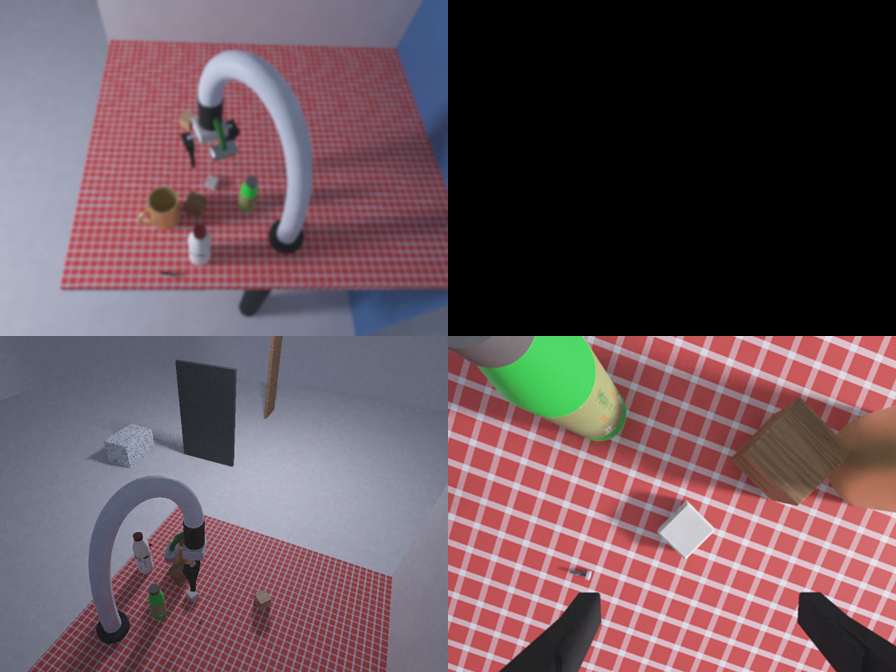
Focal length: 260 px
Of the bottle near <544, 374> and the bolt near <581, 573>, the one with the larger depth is the bolt.
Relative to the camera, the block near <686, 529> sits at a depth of 19 cm.
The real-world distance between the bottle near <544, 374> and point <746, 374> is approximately 15 cm.
